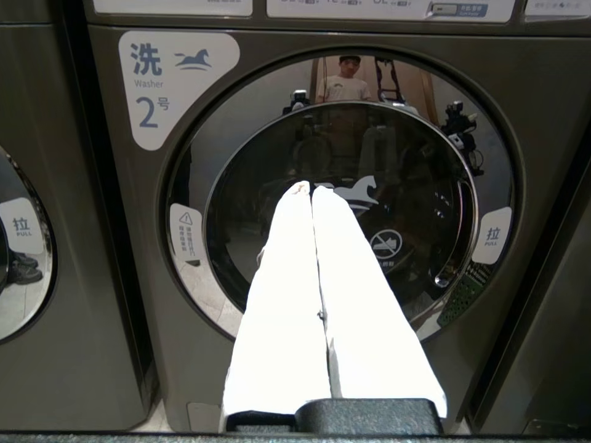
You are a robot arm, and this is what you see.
For this image, determine the depth of pixel <451, 238>.
1: 65 cm 2: 34 cm
=> 1: 65 cm
what depth is pixel <212, 60> at
1: 49 cm 2: 93 cm 3: 26 cm
=> 1: 49 cm
For my depth test, please say which of pixel <102, 97> and pixel <447, 302> is the farther object.
1: pixel <447, 302> 2: pixel <102, 97>
=> 1: pixel <447, 302>
What's the distance to pixel <128, 67> from the camera position?
1: 50 cm 2: 89 cm
=> 1: 50 cm
What distance is pixel <517, 184> from the camera at?
1: 114 cm 2: 214 cm 3: 61 cm
=> 3: 61 cm
From where this photo was taken, how far away is pixel <406, 109>?
1: 54 cm 2: 253 cm 3: 117 cm
=> 1: 54 cm
